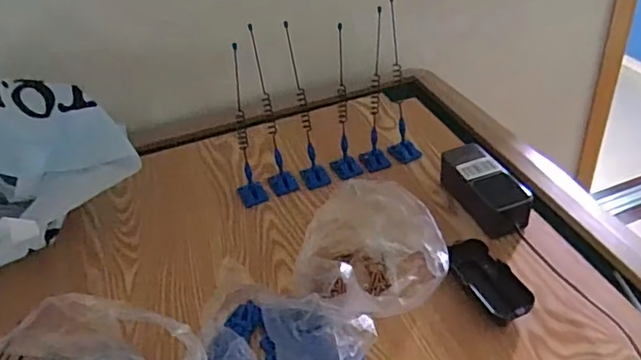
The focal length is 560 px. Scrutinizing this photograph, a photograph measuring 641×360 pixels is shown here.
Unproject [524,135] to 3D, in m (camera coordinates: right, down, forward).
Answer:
(0.543, -0.120, 1.496)

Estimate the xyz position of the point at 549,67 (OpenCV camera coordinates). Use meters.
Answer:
(0.569, -0.280, 1.397)

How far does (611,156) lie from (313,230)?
228.8 cm

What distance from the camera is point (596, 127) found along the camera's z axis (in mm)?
1465

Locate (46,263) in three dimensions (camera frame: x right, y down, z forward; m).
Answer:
(-0.358, 0.109, 0.736)

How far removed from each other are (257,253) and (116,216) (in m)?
0.23

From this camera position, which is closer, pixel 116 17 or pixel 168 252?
pixel 168 252

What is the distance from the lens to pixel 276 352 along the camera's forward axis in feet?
1.85

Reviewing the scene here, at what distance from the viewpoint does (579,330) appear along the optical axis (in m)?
0.57

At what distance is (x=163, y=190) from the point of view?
83.5 cm

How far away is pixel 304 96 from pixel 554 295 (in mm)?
385

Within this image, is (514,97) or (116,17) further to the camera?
(514,97)

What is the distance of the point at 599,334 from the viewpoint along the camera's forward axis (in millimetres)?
556

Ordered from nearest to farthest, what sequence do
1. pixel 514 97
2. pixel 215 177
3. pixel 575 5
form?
pixel 215 177
pixel 575 5
pixel 514 97

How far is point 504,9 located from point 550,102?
266mm

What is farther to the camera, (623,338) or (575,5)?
(575,5)

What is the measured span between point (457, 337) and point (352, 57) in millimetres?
359

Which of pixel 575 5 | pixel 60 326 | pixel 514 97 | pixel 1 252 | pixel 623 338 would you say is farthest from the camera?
pixel 514 97

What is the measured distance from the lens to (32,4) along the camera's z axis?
31.38 inches

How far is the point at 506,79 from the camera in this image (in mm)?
1456

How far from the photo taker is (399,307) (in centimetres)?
59.0

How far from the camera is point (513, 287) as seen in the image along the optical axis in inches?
23.24

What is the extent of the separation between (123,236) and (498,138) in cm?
56.3
